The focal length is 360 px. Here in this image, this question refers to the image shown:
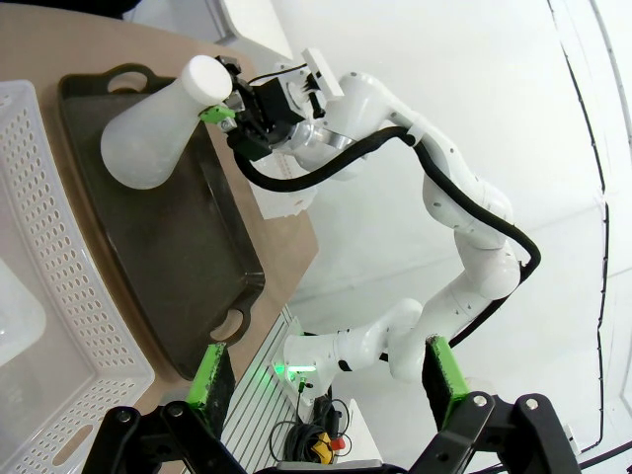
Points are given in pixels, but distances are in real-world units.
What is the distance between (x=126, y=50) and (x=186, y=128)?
9.58 inches

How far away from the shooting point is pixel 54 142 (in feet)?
1.011

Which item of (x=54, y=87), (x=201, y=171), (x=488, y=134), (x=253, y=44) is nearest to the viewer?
(x=54, y=87)

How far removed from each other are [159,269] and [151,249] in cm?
2.7

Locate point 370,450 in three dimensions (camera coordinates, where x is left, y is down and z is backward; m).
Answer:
(-0.250, 0.945, -1.425)

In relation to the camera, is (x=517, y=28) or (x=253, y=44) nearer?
(x=253, y=44)

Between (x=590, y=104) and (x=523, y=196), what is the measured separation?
0.559m

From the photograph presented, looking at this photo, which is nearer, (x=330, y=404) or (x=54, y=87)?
(x=54, y=87)

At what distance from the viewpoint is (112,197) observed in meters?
0.374

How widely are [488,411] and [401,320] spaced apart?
89.8cm

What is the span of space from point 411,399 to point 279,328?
4.618 feet

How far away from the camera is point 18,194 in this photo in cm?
24.0

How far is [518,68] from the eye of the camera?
4.082 ft

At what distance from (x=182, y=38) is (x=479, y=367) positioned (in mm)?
2070

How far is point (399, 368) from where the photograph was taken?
33.79 inches

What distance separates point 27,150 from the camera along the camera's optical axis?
0.735ft

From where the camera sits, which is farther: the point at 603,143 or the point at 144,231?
the point at 603,143

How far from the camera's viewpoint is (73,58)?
341mm

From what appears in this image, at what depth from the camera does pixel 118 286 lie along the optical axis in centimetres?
36.1

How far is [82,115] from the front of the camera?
1.134ft

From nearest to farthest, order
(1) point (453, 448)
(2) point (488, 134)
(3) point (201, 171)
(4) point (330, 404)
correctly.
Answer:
(1) point (453, 448) → (3) point (201, 171) → (4) point (330, 404) → (2) point (488, 134)

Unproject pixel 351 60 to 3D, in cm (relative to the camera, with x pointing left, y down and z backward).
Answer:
(-15.4, -78.5, -141.8)

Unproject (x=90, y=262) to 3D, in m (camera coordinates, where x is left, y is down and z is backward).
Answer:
(0.183, 0.016, -0.252)
